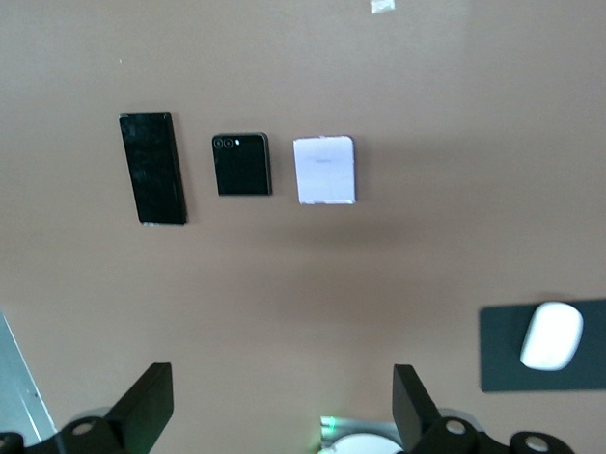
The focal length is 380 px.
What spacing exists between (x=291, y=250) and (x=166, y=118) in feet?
0.803

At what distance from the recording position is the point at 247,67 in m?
0.456

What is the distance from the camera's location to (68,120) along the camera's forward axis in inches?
20.49

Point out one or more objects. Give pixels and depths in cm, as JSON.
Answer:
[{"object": "small black phone", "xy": [243, 164], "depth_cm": 49.6}, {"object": "slab", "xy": [152, 169], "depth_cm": 51.9}, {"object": "lilac phone", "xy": [324, 170], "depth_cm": 48.2}, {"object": "mouse", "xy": [552, 335], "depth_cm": 51.0}]

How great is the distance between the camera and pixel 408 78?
431 mm

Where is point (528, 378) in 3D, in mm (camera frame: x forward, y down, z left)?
(561, 232, -345)

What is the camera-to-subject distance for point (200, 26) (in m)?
0.446

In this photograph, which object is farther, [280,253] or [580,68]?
[280,253]

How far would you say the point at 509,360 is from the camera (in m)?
0.554

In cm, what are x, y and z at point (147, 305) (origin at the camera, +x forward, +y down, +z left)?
(62.6, 13.1, 26.1)

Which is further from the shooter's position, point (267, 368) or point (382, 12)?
point (267, 368)

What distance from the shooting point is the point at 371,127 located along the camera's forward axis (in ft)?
1.508

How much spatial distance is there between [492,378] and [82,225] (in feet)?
2.242

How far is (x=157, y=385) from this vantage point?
0.136 metres

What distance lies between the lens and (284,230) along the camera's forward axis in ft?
1.749

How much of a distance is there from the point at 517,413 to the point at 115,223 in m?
0.704

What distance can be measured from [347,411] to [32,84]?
0.695m

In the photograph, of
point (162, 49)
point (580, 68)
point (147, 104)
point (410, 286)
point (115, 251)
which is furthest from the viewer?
point (115, 251)
